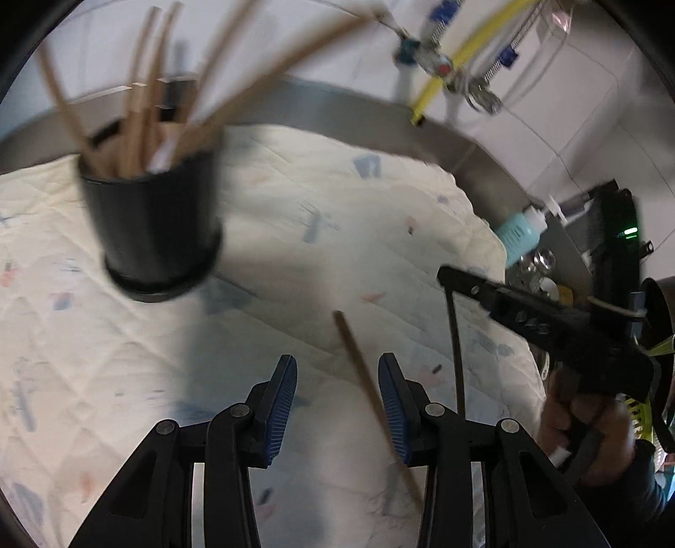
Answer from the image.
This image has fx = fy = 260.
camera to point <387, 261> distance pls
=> 27.8 centimeters
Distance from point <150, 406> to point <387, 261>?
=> 25.8 centimeters
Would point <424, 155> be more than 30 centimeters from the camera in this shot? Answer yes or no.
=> yes
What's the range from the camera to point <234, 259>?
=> 21.0 centimeters
